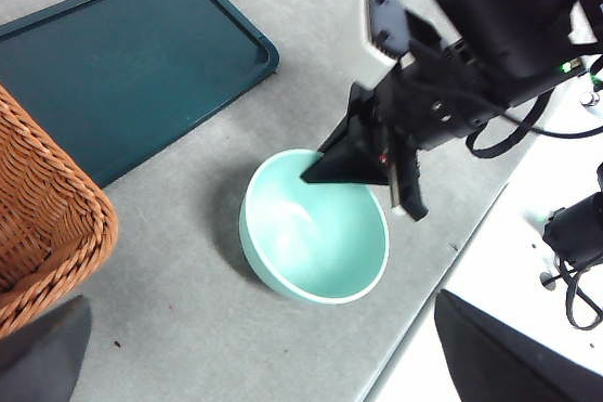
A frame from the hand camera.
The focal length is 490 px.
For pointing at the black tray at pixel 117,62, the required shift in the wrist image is up.
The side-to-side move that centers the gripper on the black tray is 131 mm to the left.
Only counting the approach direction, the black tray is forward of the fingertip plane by 341 mm.
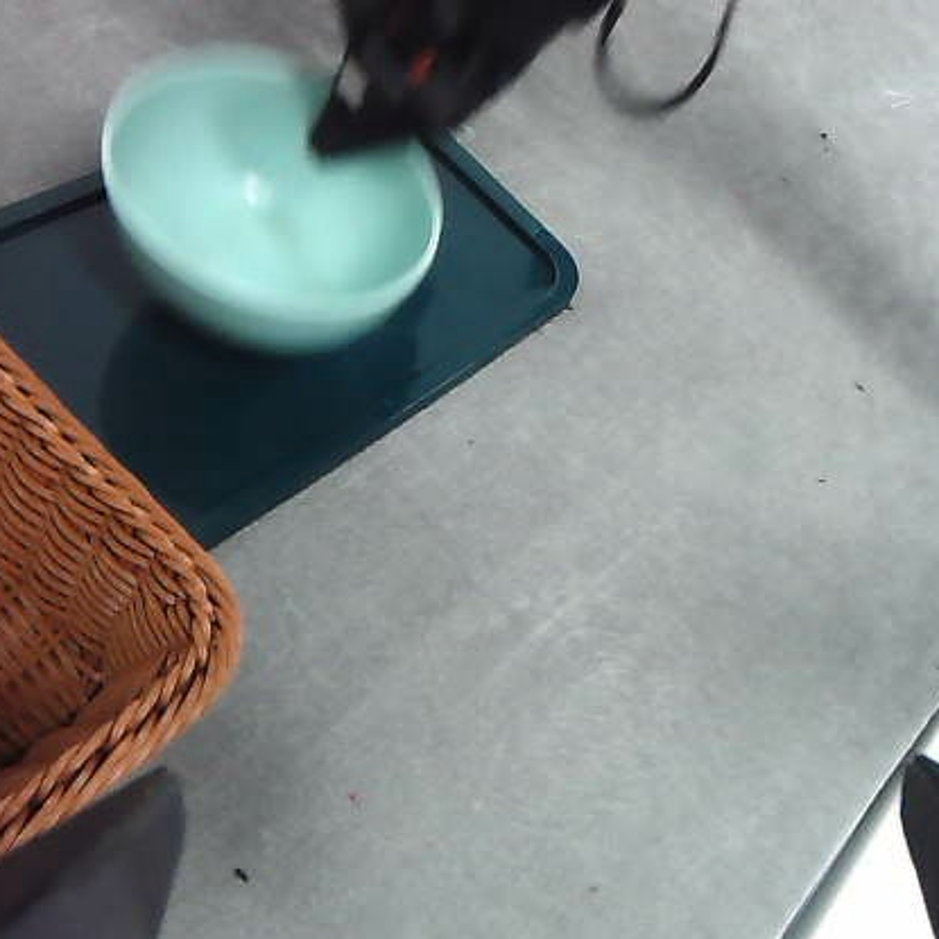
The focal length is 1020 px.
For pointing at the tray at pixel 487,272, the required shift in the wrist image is up.
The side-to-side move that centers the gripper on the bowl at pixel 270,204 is 116 mm to the left.
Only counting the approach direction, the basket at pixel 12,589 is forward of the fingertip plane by 209 mm.
